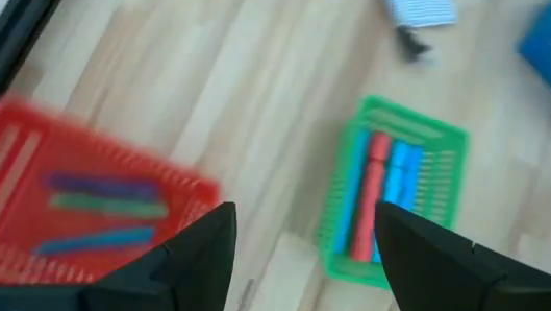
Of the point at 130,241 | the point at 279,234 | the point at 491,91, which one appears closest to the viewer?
the point at 130,241

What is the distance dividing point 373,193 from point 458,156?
0.08m

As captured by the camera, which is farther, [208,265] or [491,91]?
[491,91]

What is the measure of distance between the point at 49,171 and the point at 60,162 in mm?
11

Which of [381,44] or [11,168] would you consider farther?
[381,44]

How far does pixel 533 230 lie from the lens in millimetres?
393

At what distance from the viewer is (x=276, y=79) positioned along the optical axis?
12.57 inches

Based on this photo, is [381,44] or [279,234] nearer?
[279,234]

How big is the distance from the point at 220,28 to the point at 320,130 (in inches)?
5.21

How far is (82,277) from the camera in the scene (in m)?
0.26

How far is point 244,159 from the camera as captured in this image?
0.30m

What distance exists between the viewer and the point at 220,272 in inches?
3.32

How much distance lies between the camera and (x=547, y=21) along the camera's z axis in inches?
14.99

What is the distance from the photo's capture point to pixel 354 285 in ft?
1.07

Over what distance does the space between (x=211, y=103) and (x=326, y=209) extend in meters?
0.14

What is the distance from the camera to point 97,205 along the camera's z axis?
0.873ft

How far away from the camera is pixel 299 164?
319 millimetres

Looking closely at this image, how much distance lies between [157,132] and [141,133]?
1.3cm

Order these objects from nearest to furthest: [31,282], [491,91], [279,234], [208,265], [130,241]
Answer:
[208,265], [31,282], [130,241], [279,234], [491,91]

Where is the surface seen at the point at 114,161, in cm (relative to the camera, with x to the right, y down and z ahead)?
(-13.0, 0.5, 27.1)

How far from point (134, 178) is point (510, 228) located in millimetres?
407

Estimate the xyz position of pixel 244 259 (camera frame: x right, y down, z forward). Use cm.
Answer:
(-2.8, 9.2, 29.8)

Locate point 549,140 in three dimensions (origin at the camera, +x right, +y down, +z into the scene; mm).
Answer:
(338, -19, 410)
